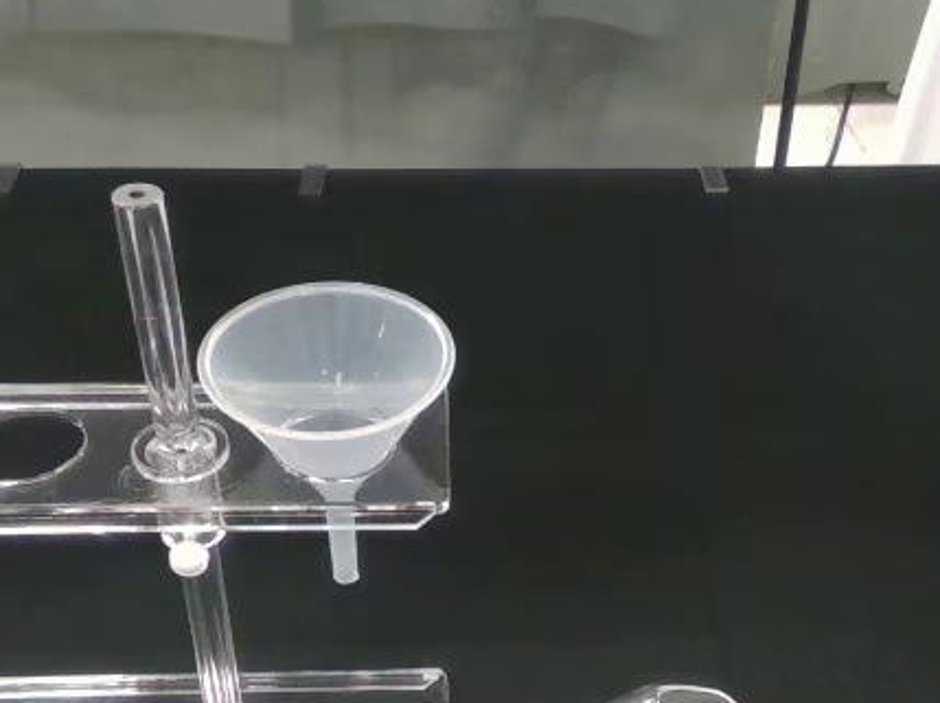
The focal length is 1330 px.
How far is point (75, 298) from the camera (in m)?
0.906
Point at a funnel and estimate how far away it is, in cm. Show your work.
Pixel: (325, 379)
Edges: (275, 457), (450, 336)
Apparent span = sqrt((450 - 275)^2 + (457 - 336)^2) = 213 px
Actual span ≈ 7.4 cm
Depth = focal length * actual span / apparent span = 1330 * 7.4 / 213 = 46.2 cm
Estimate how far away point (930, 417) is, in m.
0.821
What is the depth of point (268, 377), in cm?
49.7
